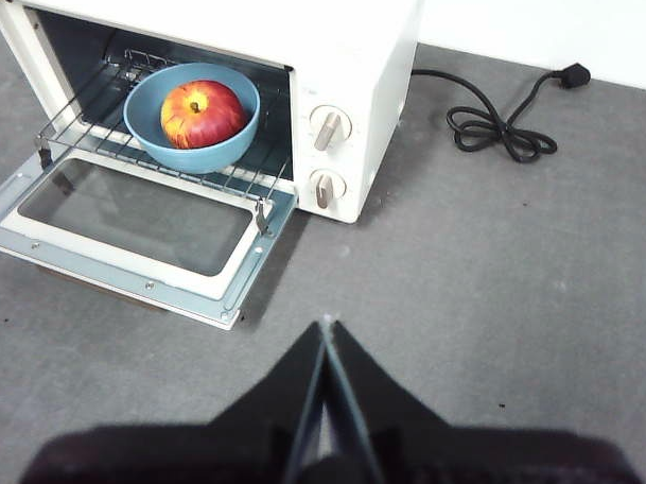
What distance is the oven @ (341,41) from the camera at?
Answer:
38.0 cm
Looking at this photo, what's the depth of the apple @ (204,114)?
Answer:
41.8 cm
Which one is closer to the lens, the spot at (570,188) or the spot at (601,356), in this image?
Answer:
the spot at (601,356)
Roughly how far is the spot at (570,188) from the oven @ (341,41) in the actual scene?
Answer:
35.9 cm
How far is the spot at (486,292) from me, looking through this camera?
Answer:
48.9 cm
What's nearer the camera in this picture, the spot at (54,213) or the spot at (76,252)?
Answer:
the spot at (76,252)
How far away from the viewer does the bowl @ (142,119) sit?
Answer:
45.0 cm
